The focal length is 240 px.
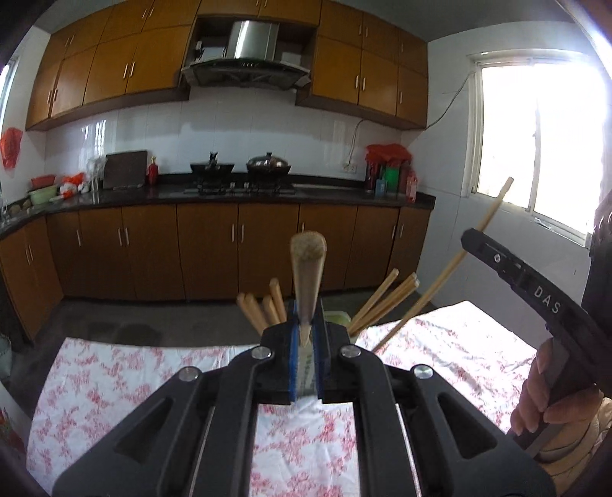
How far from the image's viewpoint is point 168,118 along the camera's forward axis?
1393mm

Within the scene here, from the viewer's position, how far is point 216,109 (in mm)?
1492

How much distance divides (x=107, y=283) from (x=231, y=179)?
1161 mm

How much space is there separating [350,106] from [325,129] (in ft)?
1.077

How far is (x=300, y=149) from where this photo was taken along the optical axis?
71.52 inches

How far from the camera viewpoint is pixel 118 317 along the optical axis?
1.155 m

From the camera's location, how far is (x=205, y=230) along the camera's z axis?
129.0 cm

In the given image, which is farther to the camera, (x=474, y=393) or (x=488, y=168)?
(x=488, y=168)

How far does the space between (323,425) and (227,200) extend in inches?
47.96

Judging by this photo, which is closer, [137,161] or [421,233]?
[137,161]

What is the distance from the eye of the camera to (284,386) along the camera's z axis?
0.216 ft

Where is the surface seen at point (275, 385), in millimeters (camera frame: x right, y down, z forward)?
(-9, 44, 66)

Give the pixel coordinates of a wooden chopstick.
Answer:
[308, 263]

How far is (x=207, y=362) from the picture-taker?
381 mm

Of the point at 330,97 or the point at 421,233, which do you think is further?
the point at 421,233

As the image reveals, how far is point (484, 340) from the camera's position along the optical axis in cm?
47.7

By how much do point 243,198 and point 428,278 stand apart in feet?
5.261

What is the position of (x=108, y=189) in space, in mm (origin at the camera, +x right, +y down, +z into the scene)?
(-1554, -478, 1337)
